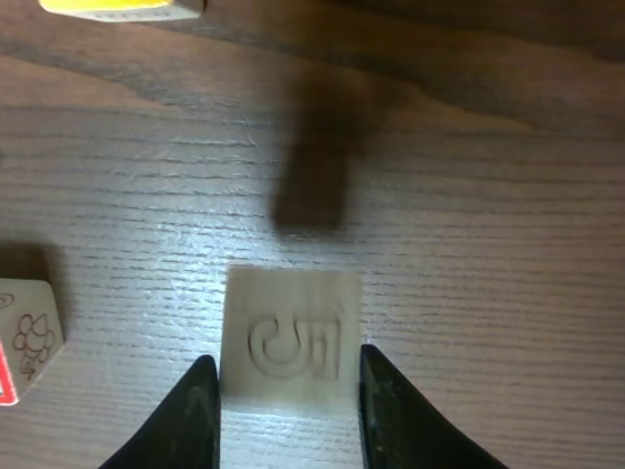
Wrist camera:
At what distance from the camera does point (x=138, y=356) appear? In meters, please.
Maybe 0.159 m.
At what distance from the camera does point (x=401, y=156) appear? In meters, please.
Maybe 0.131 m.
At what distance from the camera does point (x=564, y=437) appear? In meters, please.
Maybe 0.175 m.
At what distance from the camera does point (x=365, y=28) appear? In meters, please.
Maybe 0.117 m.
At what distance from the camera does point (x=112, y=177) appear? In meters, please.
Maybe 0.131 m.
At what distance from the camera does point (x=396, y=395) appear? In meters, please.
Maybe 0.072 m.
